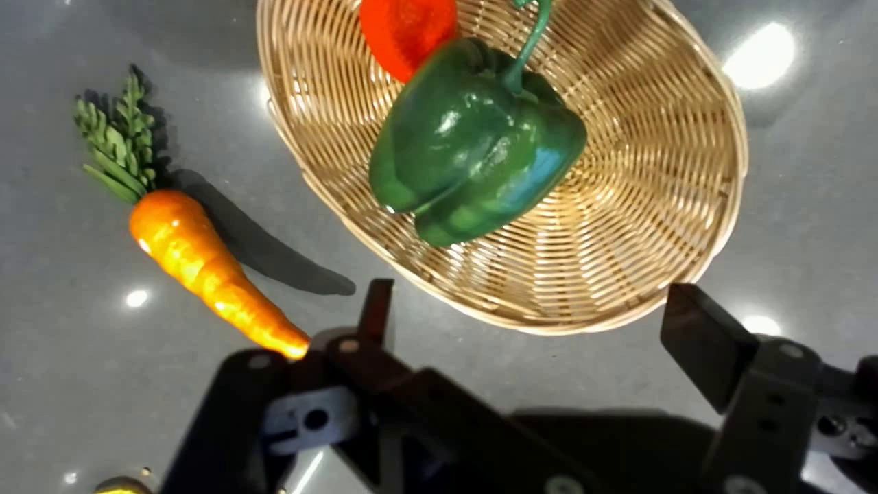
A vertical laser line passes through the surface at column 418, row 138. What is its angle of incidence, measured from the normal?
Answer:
~28 deg
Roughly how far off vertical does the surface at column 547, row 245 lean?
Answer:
~48 deg
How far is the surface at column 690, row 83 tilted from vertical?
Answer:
~28 deg
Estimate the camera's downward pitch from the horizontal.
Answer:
~69 deg
